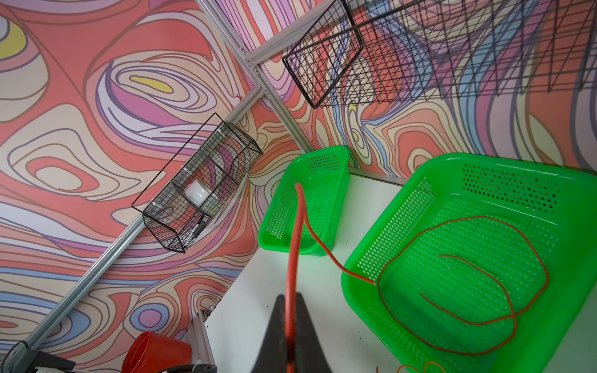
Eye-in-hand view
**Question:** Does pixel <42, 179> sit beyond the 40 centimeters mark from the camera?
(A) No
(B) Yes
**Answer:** (B) Yes

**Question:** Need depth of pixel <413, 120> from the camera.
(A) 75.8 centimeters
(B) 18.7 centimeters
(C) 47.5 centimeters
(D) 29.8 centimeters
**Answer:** (C) 47.5 centimeters

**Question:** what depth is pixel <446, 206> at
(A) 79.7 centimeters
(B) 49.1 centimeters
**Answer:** (B) 49.1 centimeters

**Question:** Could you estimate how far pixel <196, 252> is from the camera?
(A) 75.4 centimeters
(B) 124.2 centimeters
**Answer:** (A) 75.4 centimeters

